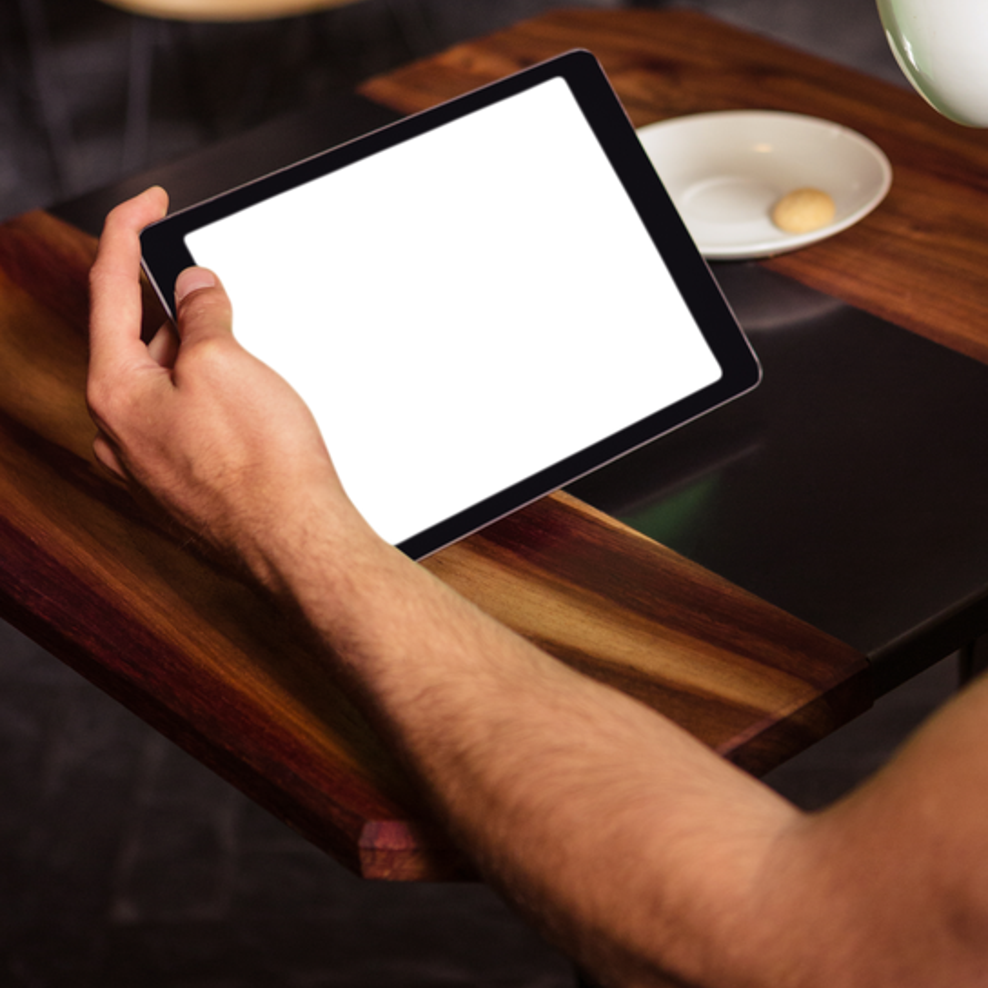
The tablet seen at column 471, row 300: how wide?
22 cm
Report the depth value at the tablet seen at column 471, row 300.
160 cm
How long would the white saucer seen at column 761, row 175 be if I held it up to a ruler?
13 cm
How far is the white saucer seen at column 761, row 175 from where the picture was taken?
181 cm
